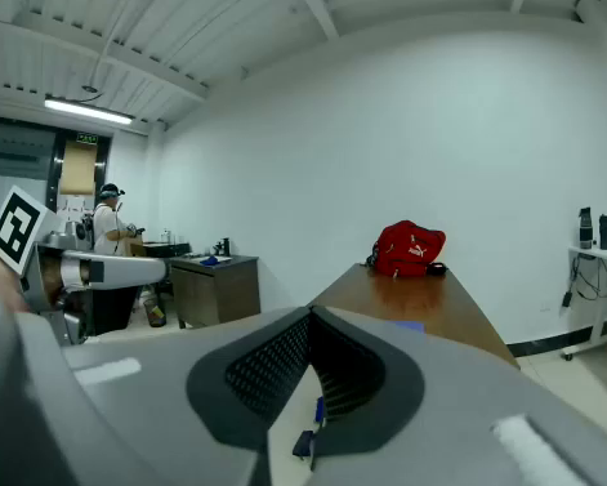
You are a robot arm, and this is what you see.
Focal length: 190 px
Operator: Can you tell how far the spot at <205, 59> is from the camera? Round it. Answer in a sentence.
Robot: The spot at <205, 59> is at a depth of 1.5 m.
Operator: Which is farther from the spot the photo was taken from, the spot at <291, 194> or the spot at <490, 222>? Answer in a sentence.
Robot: Checking the spot at <291, 194> against the spot at <490, 222>, the farther from the camera turns out to be the spot at <291, 194>.
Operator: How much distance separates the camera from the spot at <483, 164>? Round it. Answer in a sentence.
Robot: The depth of the spot at <483, 164> is 0.9 m.
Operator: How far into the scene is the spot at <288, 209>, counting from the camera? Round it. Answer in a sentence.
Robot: In camera coordinates, the spot at <288, 209> has a depth of 1.6 m.
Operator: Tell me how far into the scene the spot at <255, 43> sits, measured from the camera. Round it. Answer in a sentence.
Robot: The distance from the camera to the spot at <255, 43> is 1.3 m.
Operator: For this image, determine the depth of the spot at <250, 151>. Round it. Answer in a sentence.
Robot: Seen from the camera, the spot at <250, 151> lies at a depth of 1.7 m.
